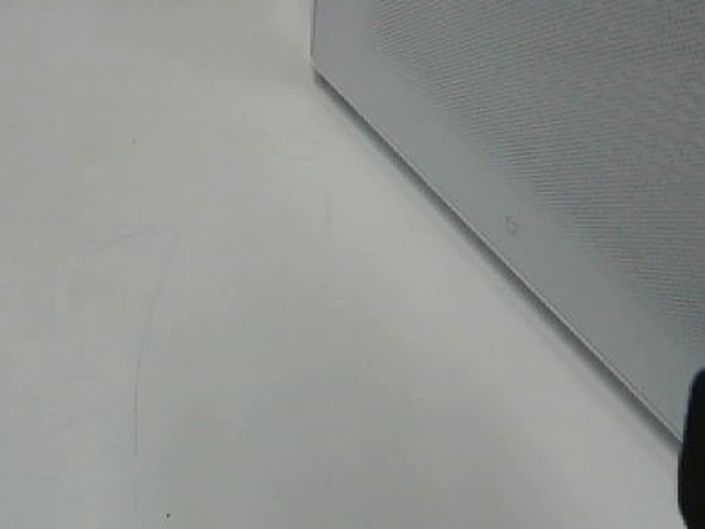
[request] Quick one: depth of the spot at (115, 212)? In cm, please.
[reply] That's 47.5 cm.
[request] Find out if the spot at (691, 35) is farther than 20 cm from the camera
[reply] yes
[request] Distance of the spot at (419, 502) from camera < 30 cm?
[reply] no
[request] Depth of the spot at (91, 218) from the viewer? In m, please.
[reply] Approximately 0.472 m.
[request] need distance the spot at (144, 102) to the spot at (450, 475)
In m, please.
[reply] That's roughly 0.290 m.
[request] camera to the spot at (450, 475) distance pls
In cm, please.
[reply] 39.1 cm.
